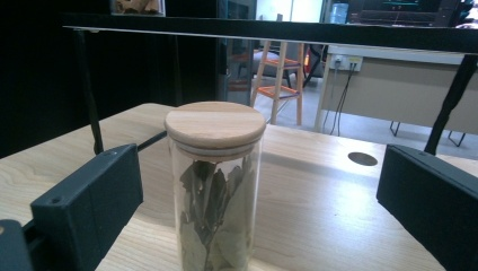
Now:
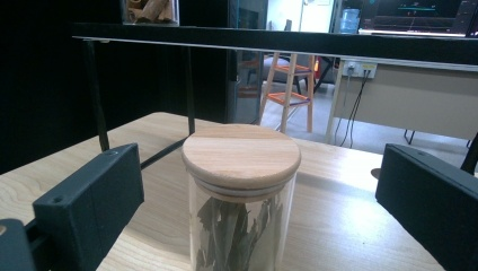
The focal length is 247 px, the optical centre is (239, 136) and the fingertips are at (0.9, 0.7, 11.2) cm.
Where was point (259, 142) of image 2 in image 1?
[231, 114]
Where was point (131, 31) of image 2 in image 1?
[119, 20]
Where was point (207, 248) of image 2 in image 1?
[189, 207]
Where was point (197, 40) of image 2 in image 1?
[183, 30]
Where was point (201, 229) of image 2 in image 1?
[184, 194]
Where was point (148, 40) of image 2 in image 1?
[135, 29]
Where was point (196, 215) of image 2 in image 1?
[179, 179]
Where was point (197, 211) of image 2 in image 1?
[180, 176]
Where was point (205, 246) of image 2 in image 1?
[187, 205]
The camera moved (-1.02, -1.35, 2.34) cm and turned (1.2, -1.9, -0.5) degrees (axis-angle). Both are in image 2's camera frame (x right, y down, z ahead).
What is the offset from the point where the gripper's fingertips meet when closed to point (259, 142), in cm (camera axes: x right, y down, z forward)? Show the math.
In image 1: (231, 114)
Lens distortion: small
Without the rotation = (231, 114) rotated by (-1.2, 1.9, 0.5) degrees = (239, 119)
Shift in y = 119 - 142 = -23 px
Pixels from centre = 119 - 136 = -17 px
Depth = (focal length * move down - pixels from centre * move ahead) / shift = (247 * (-1.35) - (-17) * 2.34) / (-23) = (-333.45 - (-39.78)) / (-23) = -293.67 / (-23) = 12.8 cm
Right of the camera = (x - centre x) * depth / focal length = (259 - 239) * 12.8 / 247 = 1.0 cm
Down from the camera = (y - centre y) * depth / focal length = (142 - 136) * 12.8 / 247 = 0.3 cm
From the fingertips = (right, down, depth) - fingertips = (1.0, 0.3, 12.8) - (0.9, 0.7, 11.2) = (0.1, -0.4, 1.6) cm
Would closing now pinch that exact spot? maybe
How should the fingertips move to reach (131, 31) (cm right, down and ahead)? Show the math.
In image 1: (119, 20)
Lens distortion: small
Without the rotation = (119, 20) rotated by (-1.2, 1.9, 0.5) degrees = (131, 27)
Shift in y = 27 - 31 = -4 px, too small to triangulate
Estimated depth: about 24.1 cm
Right of the camera = (x - centre x) * depth / focal length = (131 - 239) * 24.1 / 247 = -10.5 cm
Down from the camera = (y - centre y) * depth / focal length = (31 - 136) * 24.1 / 247 = -10.2 cm
From the fingertips = (right, down, depth) - fingertips = (-10.5, -10.2, 24.1) - (0.9, 0.7, 11.2) = (-11.4, -10.9, 12.9) cm
Would closing now pinch that exact spot? no
